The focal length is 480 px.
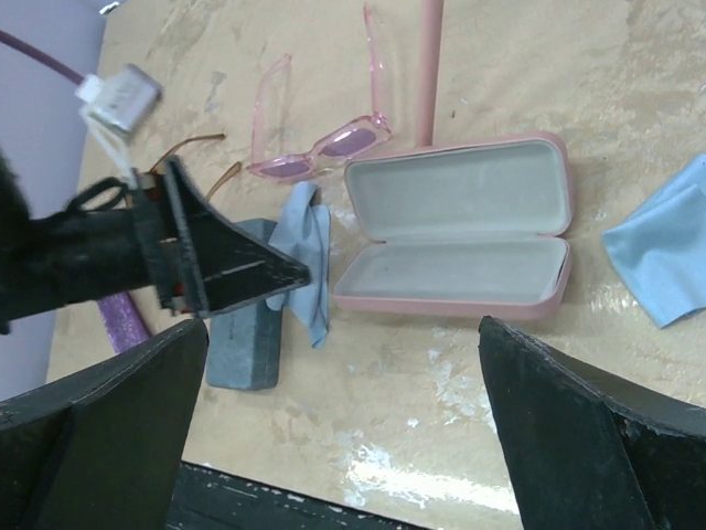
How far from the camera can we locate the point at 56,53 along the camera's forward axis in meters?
0.84

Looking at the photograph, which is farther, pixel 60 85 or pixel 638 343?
pixel 60 85

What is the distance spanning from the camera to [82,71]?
870 millimetres

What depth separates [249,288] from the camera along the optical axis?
310mm

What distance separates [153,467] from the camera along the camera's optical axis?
110mm

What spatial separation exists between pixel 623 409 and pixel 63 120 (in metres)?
0.98

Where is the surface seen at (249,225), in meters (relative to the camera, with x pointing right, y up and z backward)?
(-0.099, 0.037, -0.457)

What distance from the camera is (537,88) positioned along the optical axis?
353 millimetres

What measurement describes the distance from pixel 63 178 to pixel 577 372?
0.93 metres

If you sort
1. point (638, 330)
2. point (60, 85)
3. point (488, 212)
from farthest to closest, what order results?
point (60, 85)
point (488, 212)
point (638, 330)

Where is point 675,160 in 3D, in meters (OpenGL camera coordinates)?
(0.196, 0.063, -0.293)

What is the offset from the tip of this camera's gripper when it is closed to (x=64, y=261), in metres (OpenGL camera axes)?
(-0.166, 0.031, -0.130)

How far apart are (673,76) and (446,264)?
7.21 inches

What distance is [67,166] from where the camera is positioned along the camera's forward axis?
0.84 m

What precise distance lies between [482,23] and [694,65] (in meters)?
0.16

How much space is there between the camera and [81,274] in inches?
11.18

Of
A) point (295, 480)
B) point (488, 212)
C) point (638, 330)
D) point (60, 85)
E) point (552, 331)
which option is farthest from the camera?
point (60, 85)

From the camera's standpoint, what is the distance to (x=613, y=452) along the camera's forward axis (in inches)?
2.98

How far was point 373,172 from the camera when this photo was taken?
0.37 meters

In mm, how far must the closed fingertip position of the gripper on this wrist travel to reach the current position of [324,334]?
276

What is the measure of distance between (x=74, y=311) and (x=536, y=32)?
703mm

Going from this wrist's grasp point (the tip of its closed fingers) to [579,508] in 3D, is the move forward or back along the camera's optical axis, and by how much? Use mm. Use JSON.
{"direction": "back", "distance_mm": 61}

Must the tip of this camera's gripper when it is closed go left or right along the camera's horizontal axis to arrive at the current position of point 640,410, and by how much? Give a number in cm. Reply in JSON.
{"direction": "right", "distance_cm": 5.2}

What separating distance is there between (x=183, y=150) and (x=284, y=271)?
373 millimetres

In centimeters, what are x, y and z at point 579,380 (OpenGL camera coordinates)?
(4.5, -2.3, -9.4)

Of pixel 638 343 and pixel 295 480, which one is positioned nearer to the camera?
pixel 638 343

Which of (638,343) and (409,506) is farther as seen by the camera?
(409,506)
